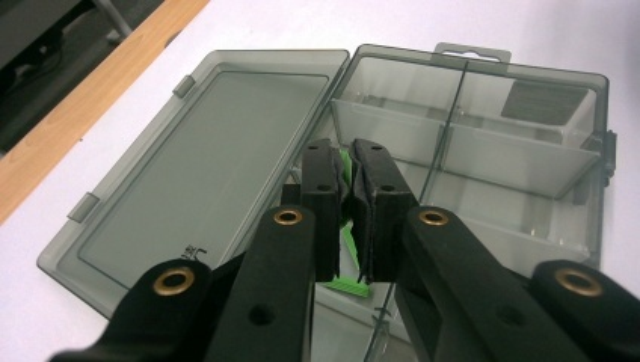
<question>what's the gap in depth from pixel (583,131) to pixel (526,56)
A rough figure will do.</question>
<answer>6 centimeters.</answer>
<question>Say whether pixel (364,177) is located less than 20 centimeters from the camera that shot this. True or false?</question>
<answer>True.</answer>
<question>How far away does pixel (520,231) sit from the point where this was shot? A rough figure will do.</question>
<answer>17 centimeters.</answer>
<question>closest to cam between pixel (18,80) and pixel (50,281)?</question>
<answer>Pixel (50,281).</answer>
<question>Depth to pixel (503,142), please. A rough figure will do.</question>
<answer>16 centimeters.</answer>
